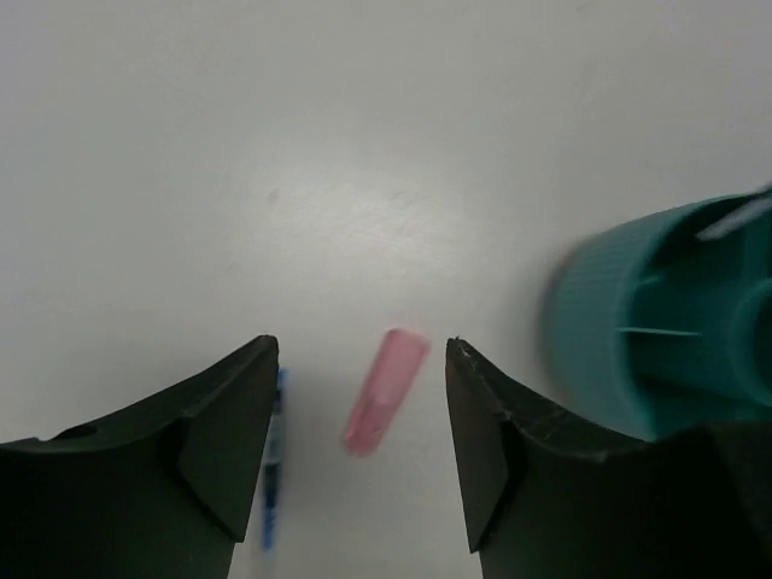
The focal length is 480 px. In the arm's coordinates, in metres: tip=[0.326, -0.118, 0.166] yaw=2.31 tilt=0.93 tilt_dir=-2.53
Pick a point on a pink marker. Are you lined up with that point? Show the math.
Pink marker: pixel (386, 390)
Going straight down, the gripper lands at: (328, 329)
Gap right in the picture ≈ 0.036 m
Gap up in the picture ≈ -0.039 m
Picture right, in the arm's axes = (cos(yaw), sin(yaw)) = (cos(2.31), sin(2.31)) = (-0.674, 0.739)
Picture up, in the arm's axes = (-sin(yaw), cos(yaw)) = (-0.739, -0.674)
Move = gap right × picture right + gap up × picture up = 0.036 × (-0.674, 0.739) + (-0.039) × (-0.739, -0.674) = (0.005, 0.053) m
Target = tip + move = (0.326, -0.118) + (0.005, 0.053) = (0.331, -0.065) m
Length of the move = √(0.005² + 0.053²) = 0.053 m
Lined up (within 0.02 m)? 0.053 ≥ 0.02, so no
